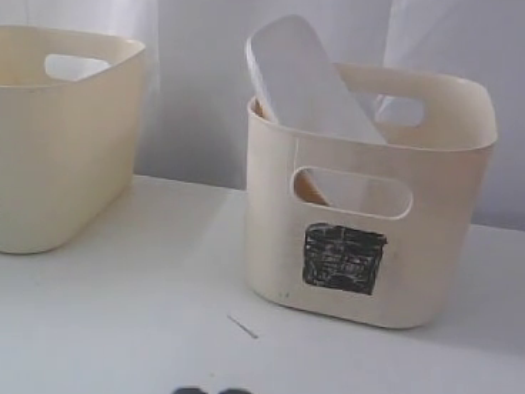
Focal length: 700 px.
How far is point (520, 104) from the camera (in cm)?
72.7
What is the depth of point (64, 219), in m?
0.60
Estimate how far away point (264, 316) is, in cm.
53.2
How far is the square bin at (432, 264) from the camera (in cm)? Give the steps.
True size ≈ 15.3 cm
Edges: (246, 179), (473, 208)
Apparent size = √((473 - 246)² + (208 - 179)²) = 229 px
Depth = focal length × true size / apparent size = 700 × 15.3 / 229 = 46.8 cm
